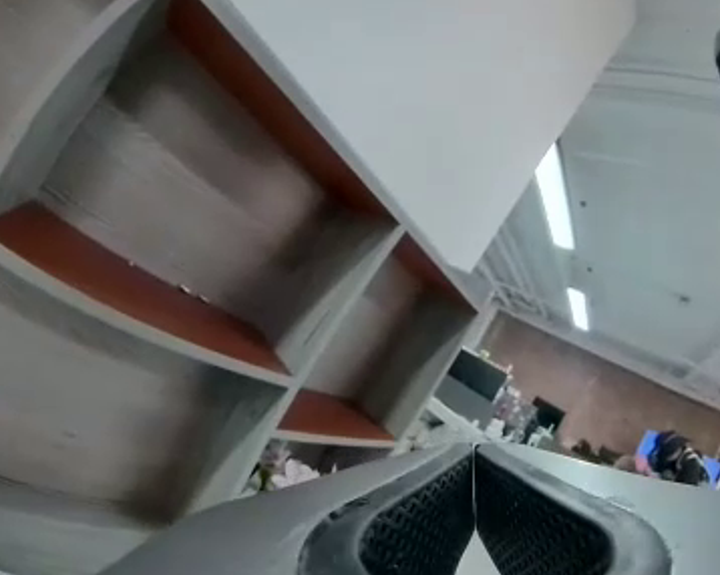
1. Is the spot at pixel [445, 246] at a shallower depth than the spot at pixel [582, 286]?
yes
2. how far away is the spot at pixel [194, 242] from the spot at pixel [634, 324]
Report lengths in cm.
456.8 cm
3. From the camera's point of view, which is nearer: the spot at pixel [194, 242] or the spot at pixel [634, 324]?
the spot at pixel [194, 242]
